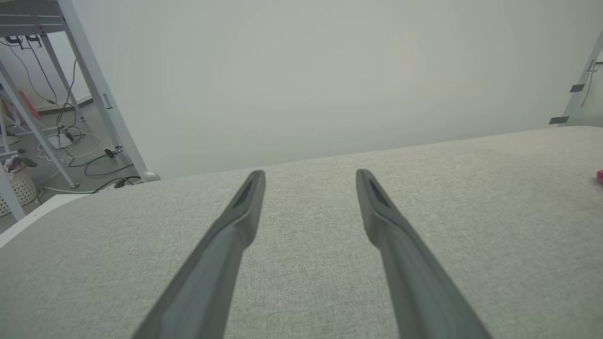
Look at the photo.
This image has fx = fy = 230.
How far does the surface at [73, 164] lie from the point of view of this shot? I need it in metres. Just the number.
1.271
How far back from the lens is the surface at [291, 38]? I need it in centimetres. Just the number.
47.0
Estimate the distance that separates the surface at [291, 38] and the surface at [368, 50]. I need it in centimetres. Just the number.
16.6
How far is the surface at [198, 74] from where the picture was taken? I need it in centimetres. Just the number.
49.4
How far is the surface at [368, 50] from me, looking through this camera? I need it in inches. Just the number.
19.3
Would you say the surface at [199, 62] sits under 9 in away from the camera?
no
